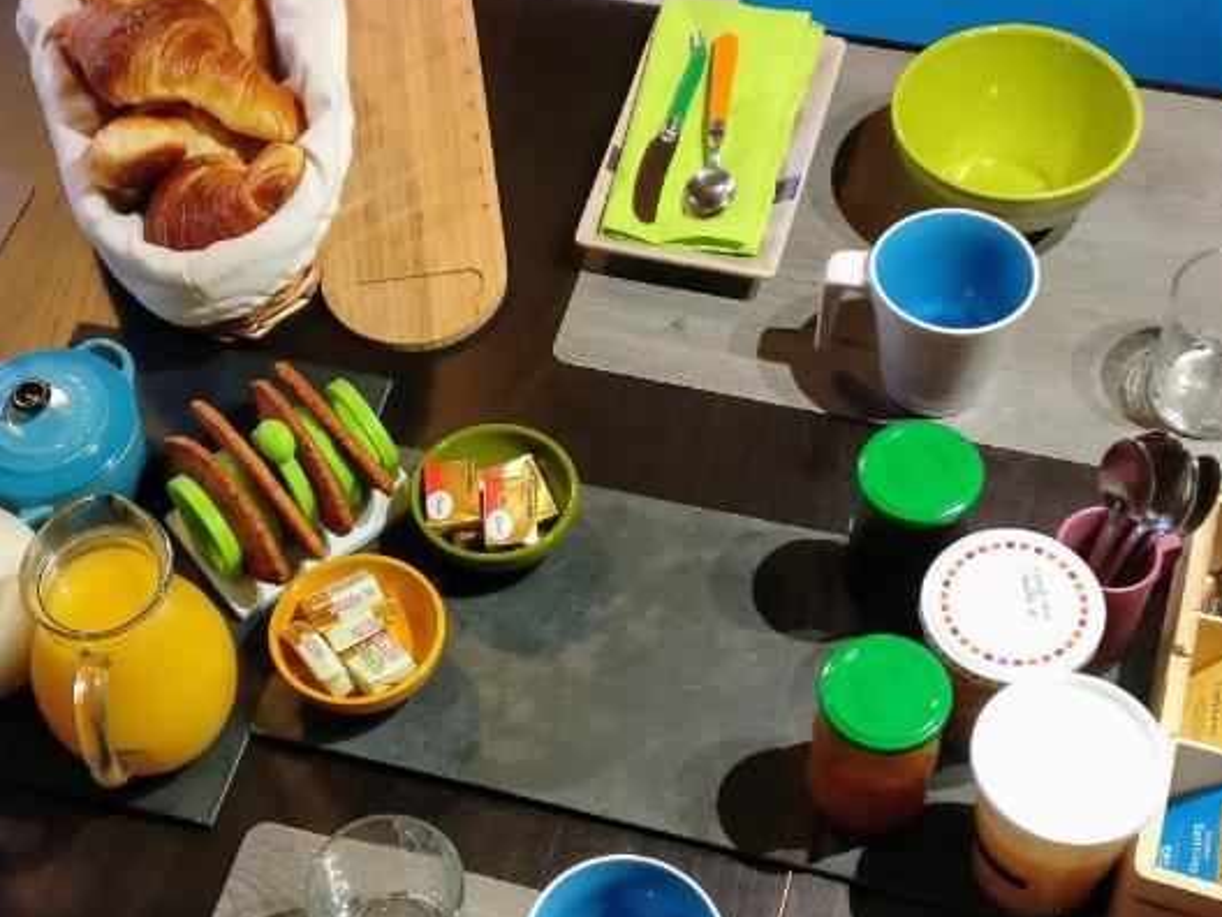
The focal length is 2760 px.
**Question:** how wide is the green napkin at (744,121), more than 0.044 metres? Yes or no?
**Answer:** yes

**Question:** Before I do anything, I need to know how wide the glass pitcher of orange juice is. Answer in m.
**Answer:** 0.10 metres

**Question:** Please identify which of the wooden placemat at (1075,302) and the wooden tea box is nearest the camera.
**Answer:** the wooden tea box

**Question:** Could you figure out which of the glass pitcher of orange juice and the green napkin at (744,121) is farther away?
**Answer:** the green napkin

